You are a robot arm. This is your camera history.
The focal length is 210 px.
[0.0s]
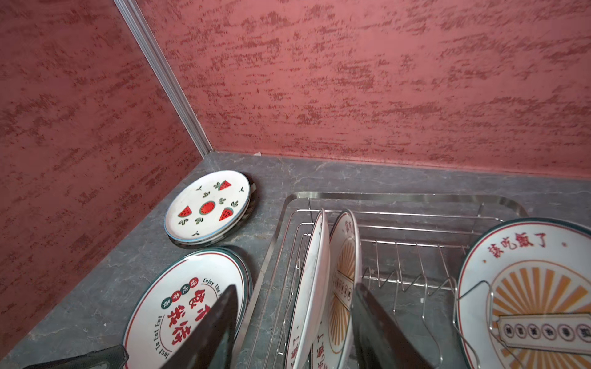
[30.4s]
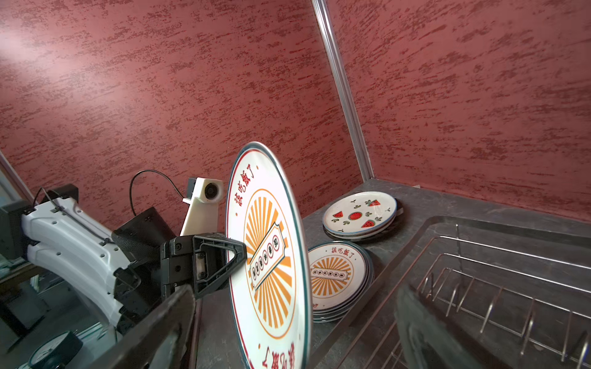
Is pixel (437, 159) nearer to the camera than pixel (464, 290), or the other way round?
Pixel (464, 290).

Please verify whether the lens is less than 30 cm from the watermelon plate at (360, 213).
No.

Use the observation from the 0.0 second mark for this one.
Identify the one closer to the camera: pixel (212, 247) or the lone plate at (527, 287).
The lone plate at (527, 287).

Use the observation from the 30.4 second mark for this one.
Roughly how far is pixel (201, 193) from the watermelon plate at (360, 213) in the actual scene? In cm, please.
45.6 cm.

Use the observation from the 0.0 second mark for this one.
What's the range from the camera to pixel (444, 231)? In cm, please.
35.8 cm.

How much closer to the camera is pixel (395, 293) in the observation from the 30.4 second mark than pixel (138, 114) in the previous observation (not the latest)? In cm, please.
20.2 cm.

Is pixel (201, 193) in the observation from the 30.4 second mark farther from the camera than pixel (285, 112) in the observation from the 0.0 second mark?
No.

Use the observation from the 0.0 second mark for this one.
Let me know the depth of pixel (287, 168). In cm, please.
58.4 cm.

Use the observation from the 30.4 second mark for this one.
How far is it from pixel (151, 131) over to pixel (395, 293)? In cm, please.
74.7 cm.

